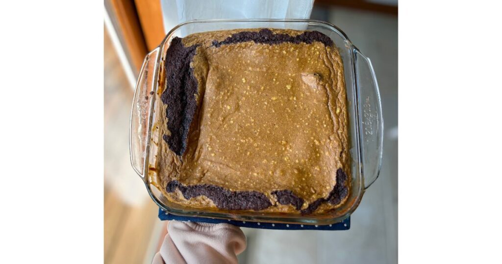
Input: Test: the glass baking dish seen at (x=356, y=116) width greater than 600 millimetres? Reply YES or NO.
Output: NO.
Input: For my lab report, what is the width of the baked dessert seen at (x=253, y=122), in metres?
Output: 0.198 metres.
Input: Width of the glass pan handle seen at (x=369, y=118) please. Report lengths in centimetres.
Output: 2.4 centimetres.
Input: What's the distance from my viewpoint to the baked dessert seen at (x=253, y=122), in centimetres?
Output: 36.9 centimetres.
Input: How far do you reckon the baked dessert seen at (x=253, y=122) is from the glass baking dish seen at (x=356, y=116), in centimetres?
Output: 10.3 centimetres.
